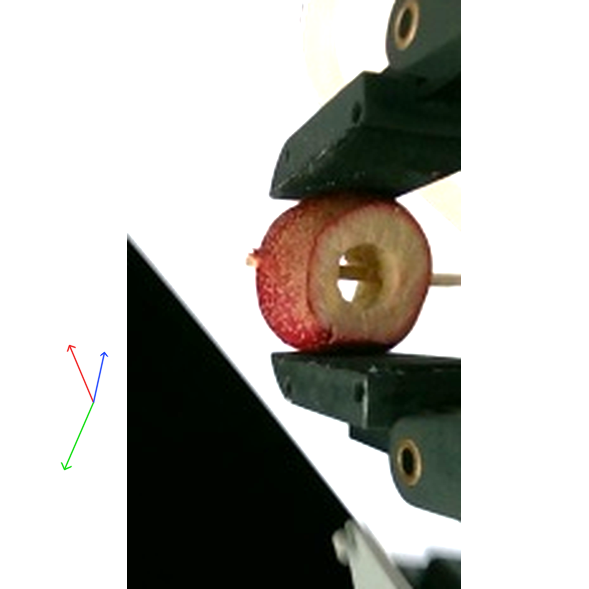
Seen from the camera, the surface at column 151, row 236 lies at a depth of 549 millimetres.
